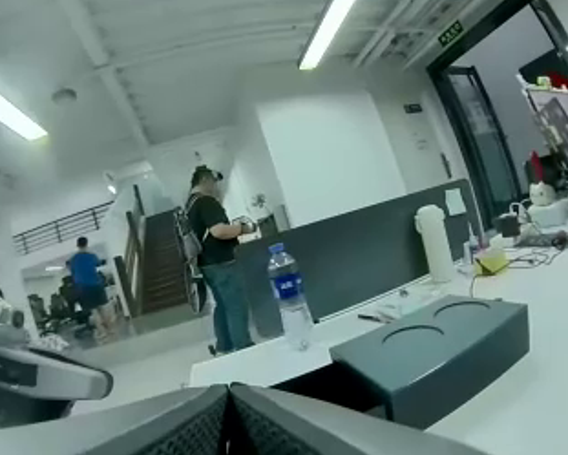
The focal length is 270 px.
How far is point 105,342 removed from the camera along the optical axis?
9.500 ft

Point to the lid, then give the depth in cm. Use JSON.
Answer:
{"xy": [433, 353], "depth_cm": 29.2}

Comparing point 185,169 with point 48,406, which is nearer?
point 48,406

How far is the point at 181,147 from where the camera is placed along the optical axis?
3552mm

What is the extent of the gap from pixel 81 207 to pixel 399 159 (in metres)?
4.02

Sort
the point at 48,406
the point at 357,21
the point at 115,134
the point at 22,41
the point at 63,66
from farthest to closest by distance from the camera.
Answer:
1. the point at 115,134
2. the point at 357,21
3. the point at 63,66
4. the point at 22,41
5. the point at 48,406

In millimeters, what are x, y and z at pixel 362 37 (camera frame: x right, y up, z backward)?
(948, 2135, -2837)

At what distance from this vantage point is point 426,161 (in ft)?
11.06

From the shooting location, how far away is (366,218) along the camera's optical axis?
0.74 metres

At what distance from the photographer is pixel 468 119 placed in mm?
3420

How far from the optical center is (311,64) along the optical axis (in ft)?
7.92

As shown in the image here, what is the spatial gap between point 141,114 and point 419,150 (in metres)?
3.36

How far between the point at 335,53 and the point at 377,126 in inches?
38.89

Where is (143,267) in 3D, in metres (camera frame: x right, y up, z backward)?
(-1.856, -0.530, -3.326)

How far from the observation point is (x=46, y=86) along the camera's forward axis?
1.68 metres

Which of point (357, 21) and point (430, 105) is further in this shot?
point (430, 105)

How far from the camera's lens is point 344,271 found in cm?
71.2

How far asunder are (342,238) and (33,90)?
105.42 inches
